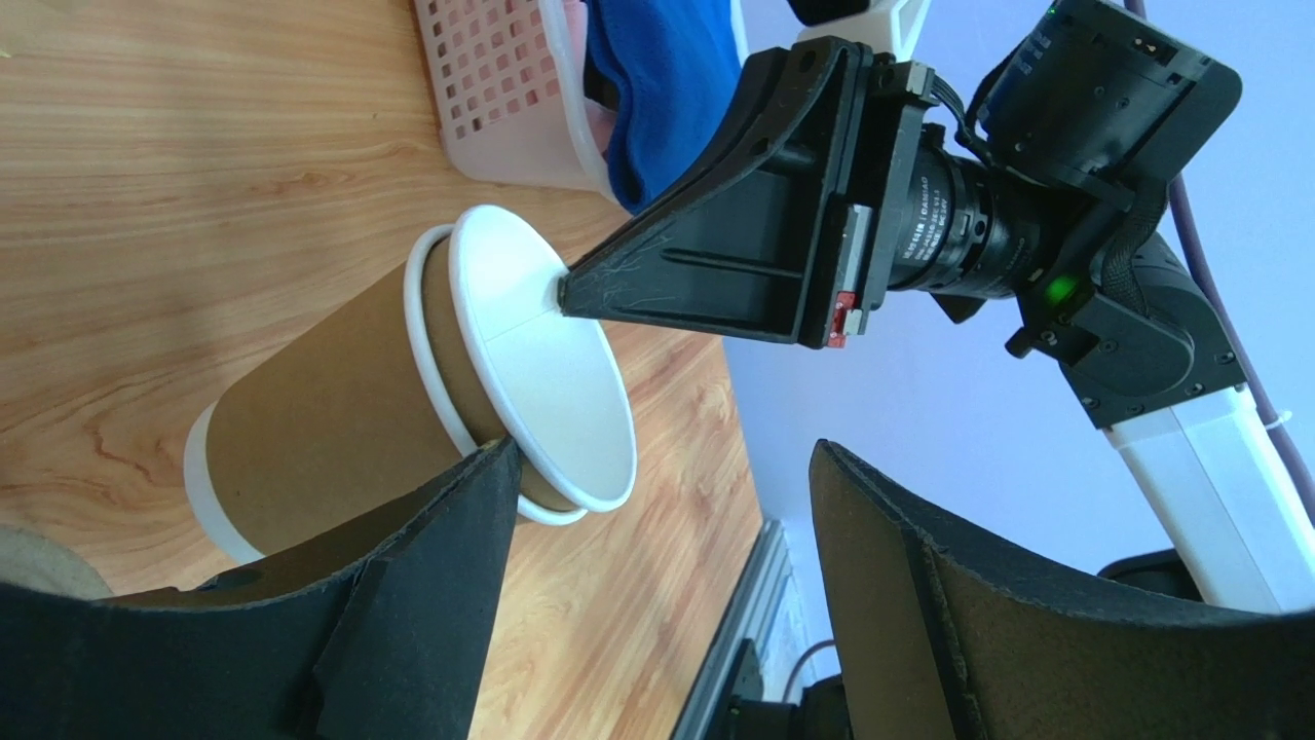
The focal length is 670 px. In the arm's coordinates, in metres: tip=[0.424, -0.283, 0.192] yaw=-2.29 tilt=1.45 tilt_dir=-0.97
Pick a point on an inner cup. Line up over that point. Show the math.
Inner cup: pixel (543, 363)
Where the gripper would land: (566, 474)
Offset right in the picture ~ 0.009 m (as if seen from straight overhead; perspective puts the point's pixel left of the landing spot)
Offset up in the picture ~ 0.036 m
Picture right, in the arm's axes = (cos(yaw), sin(yaw)) = (cos(-2.29), sin(-2.29)) = (-0.659, -0.752)
Picture up, in the arm's axes = (-sin(yaw), cos(yaw)) = (0.752, -0.659)
Move = offset right * picture right + offset up * picture up = 0.009 * (-0.659, -0.752) + 0.036 * (0.752, -0.659) = (0.021, -0.030) m
Goal = tip + move = (0.424, -0.283) + (0.021, -0.030) = (0.445, -0.313) m
Distance to move = sqrt(0.021**2 + (-0.030)**2) = 0.037 m
Lined up already (within 0.02 m)? 0.037 >= 0.02, so no
